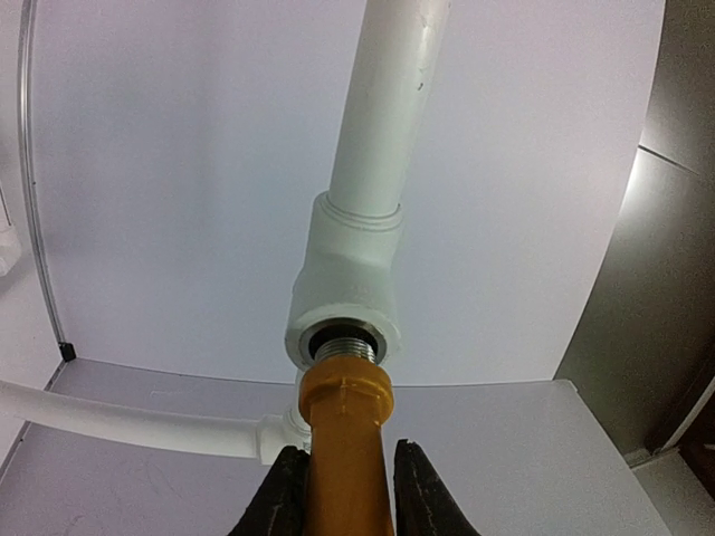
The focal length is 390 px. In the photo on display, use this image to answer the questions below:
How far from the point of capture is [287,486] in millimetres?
72

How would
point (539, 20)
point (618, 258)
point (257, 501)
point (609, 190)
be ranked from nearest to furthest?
point (257, 501), point (539, 20), point (609, 190), point (618, 258)

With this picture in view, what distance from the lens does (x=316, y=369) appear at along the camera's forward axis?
0.346 ft

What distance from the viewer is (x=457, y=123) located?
461 mm

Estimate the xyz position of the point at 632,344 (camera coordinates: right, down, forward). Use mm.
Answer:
(695, 185, 757)

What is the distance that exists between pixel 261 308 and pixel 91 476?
347mm

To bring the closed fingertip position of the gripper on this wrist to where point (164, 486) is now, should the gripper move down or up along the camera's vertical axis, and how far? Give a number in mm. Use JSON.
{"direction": "down", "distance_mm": 228}

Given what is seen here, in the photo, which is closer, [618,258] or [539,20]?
[539,20]

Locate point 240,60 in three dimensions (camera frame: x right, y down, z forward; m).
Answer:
(-0.127, -0.244, 0.395)

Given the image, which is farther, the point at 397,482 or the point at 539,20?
the point at 539,20

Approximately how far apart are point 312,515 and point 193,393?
22.21 inches

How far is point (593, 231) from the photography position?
567mm

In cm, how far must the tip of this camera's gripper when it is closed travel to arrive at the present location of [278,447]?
15.1

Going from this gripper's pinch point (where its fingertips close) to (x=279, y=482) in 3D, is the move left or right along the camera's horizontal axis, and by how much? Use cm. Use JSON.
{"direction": "left", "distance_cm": 1.7}

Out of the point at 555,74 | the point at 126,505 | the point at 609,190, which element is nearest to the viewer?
the point at 126,505

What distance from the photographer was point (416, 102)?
0.373ft

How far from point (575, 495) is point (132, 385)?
2.375 feet

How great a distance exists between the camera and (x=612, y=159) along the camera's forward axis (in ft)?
1.68

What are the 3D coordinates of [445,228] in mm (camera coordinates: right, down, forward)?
(134, -57, 527)

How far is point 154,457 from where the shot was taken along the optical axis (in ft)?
1.43

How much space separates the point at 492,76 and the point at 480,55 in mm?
32

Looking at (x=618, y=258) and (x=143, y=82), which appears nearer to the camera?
(x=143, y=82)

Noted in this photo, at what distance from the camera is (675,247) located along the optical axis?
64.5cm

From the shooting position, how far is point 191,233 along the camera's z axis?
1.591 ft

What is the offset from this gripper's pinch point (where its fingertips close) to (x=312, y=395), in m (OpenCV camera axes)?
(-0.013, -0.016, 0.008)

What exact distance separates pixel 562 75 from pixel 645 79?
19.2 cm

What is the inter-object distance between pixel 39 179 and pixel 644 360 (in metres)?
1.33
